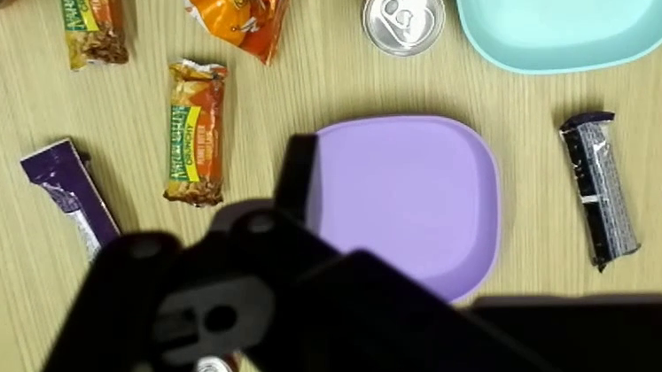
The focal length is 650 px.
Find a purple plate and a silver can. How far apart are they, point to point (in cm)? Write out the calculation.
Purple plate: at (408, 198), depth ≈ 57.7 cm
Silver can: at (404, 14), depth ≈ 42.2 cm
Difference in the image plane ≈ 14.6 cm
Depth difference = 57.7 - 42.2 = 15.5 cm
Distance = sqrt(difference in the image plane^2 + depth difference^2) = sqrt(14.6^2 + 15.5^2) = 21.3 cm
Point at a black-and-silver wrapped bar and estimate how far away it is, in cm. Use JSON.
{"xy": [599, 192], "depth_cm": 57.1}
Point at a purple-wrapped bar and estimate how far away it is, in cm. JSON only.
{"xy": [69, 187], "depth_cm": 53.1}
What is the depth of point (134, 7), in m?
0.518
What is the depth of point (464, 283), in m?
0.595
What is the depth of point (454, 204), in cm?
58.1
